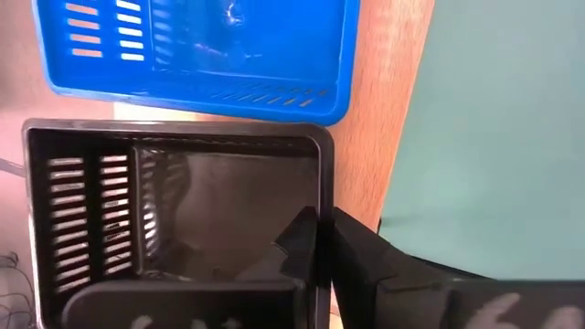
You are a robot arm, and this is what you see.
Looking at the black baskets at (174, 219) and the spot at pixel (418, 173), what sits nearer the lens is the black baskets at (174, 219).
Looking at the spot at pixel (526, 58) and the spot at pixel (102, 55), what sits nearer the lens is the spot at pixel (102, 55).
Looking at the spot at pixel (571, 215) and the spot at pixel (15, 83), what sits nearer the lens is the spot at pixel (571, 215).
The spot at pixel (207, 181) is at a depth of 16 centimetres.
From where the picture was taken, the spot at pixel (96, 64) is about 17 centimetres away.
